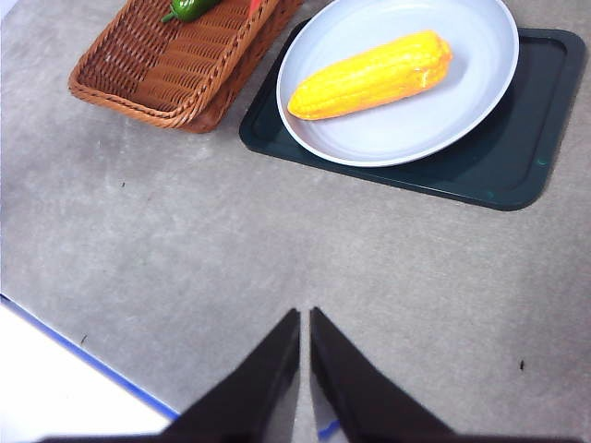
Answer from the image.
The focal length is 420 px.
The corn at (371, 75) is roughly 4 cm across.
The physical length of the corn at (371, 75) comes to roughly 14 cm.
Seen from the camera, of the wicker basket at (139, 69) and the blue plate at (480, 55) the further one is the wicker basket.
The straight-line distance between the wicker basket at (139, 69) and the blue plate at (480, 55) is 39 cm.
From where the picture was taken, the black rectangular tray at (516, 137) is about 31 cm away.
